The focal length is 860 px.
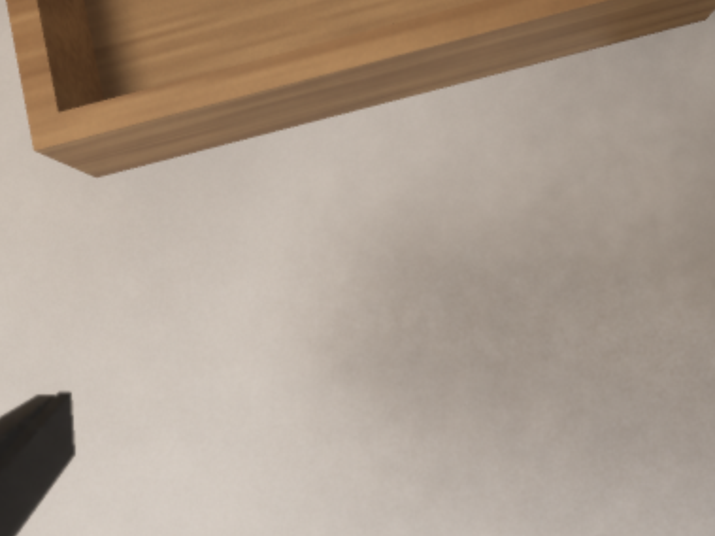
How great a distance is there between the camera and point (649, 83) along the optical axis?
213mm

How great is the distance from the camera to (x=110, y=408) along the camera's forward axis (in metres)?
0.219

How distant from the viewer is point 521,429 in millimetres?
210

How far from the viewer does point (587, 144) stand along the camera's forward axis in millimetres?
213

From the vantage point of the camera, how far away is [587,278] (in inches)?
8.31

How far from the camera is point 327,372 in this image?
21.5 cm

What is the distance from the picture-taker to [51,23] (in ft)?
0.642

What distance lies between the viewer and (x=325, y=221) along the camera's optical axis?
21.7 cm

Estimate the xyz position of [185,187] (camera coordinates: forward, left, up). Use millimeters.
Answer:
(221, 45, 21)

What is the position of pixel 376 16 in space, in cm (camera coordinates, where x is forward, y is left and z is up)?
(21.7, -0.5, 6.5)

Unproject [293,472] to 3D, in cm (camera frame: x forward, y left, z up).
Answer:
(21.4, 1.6, -5.0)

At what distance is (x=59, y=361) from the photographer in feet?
0.725
